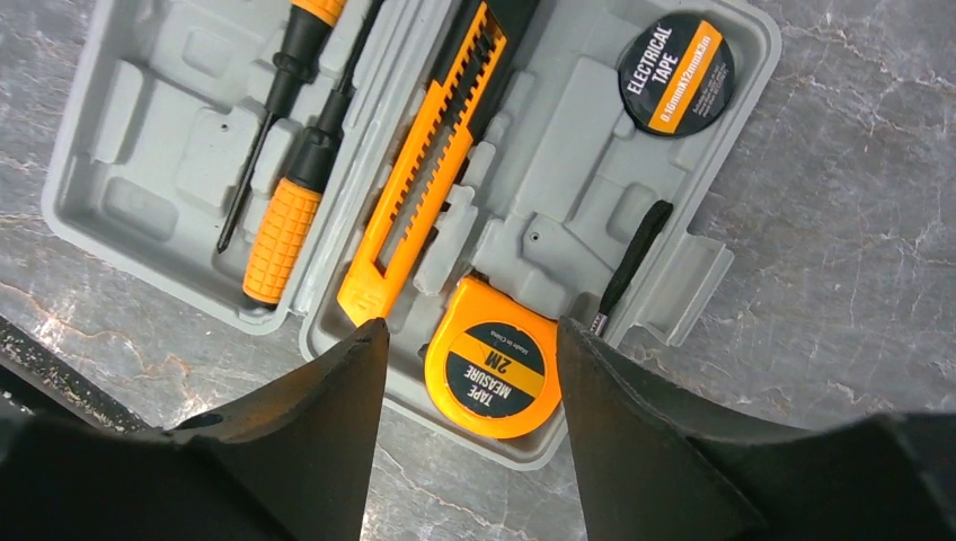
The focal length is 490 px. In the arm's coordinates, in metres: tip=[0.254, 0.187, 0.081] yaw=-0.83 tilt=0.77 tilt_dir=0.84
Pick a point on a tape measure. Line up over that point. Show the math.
Tape measure: at (493, 349)
Where the gripper would land: (483, 301)
Offset right in the picture ≈ 0.004 m
Offset up in the picture ≈ -0.020 m
Picture right, in the arm's axes = (cos(yaw), sin(yaw)) = (cos(-0.83), sin(-0.83)) = (0.675, -0.738)
Picture up, in the arm's axes = (-sin(yaw), cos(yaw)) = (0.738, 0.675)
Move = offset right × picture right + offset up × picture up = 0.004 × (0.675, -0.738) + (-0.020) × (0.738, 0.675) = (-0.012, -0.016) m
Goal = tip + move = (0.254, 0.187) + (-0.012, -0.016) = (0.242, 0.171) m
Length of the move = √((-0.012)² + (-0.016)²) = 0.02000 m
Lined up already (within 0.02 m)? 0.02000 ≥ 0.02, so no
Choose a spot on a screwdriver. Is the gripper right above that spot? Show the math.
Screwdriver: at (303, 36)
Where the gripper would land: (483, 301)
Offset right in the picture ≈ -0.073 m
Offset up in the picture ≈ 0.106 m
Picture right, in the arm's axes = (cos(yaw), sin(yaw)) = (cos(-0.83), sin(-0.83)) = (0.675, -0.738)
Picture up, in the arm's axes = (-sin(yaw), cos(yaw)) = (0.738, 0.675)
Move = offset right × picture right + offset up × picture up = -0.073 × (0.675, -0.738) + 0.106 × (0.738, 0.675) = (0.029, 0.125) m
Goal = tip + move = (0.254, 0.187) + (0.029, 0.125) = (0.283, 0.312) m
Length of the move = √(0.029² + 0.125²) = 0.128 m
Lined up (within 0.02 m)? 0.128 ≥ 0.02, so no
